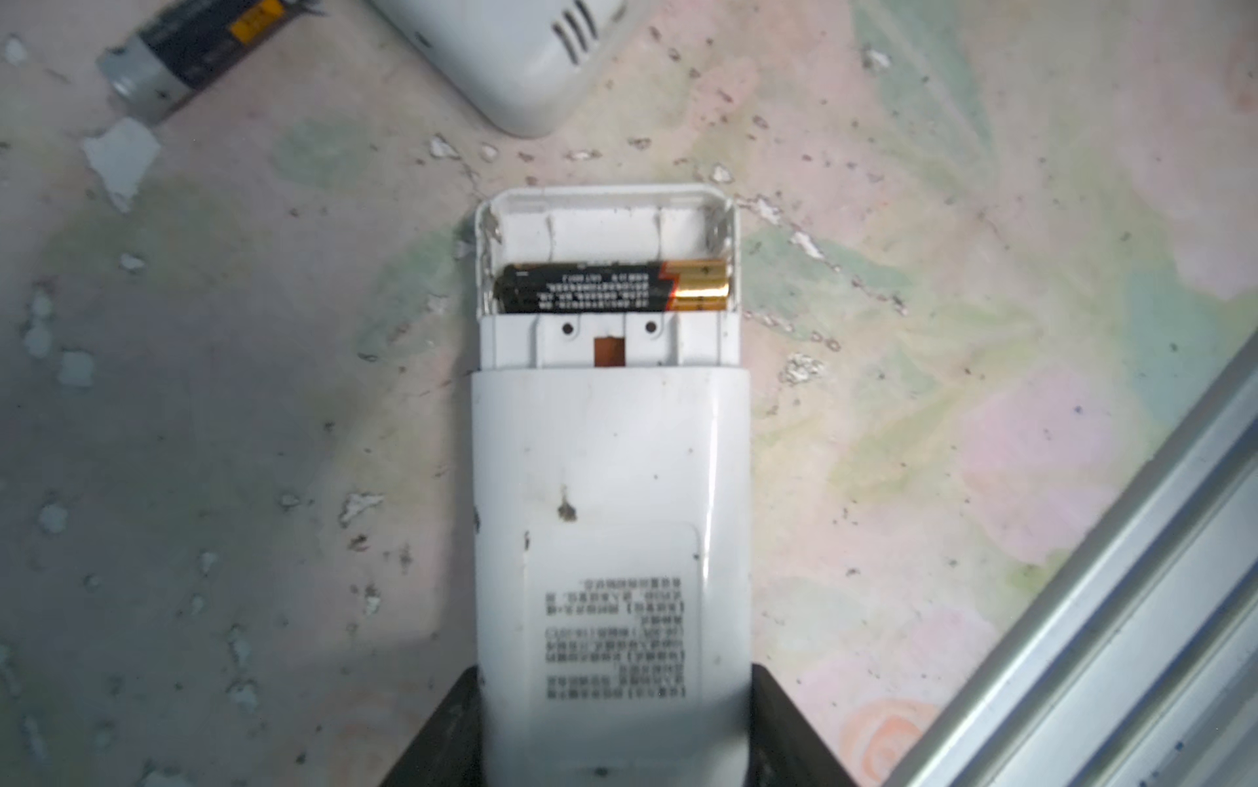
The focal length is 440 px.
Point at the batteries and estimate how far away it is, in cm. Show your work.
Location: (613, 286)
Opposite edges: (493, 290), (728, 284)
Span in the image = √((728 - 493)² + (290 - 284)²) = 235 px
True span ≈ 4.6 cm
Distance = focal length · true span / span in the image = 440 · 4.6 / 235 = 8.6 cm
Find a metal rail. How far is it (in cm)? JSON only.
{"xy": [1103, 614], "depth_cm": 12.1}
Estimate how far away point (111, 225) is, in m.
0.091
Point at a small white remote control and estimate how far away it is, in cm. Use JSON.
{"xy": [613, 490], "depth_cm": 8.1}
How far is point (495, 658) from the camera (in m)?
0.082
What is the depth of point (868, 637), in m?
0.116
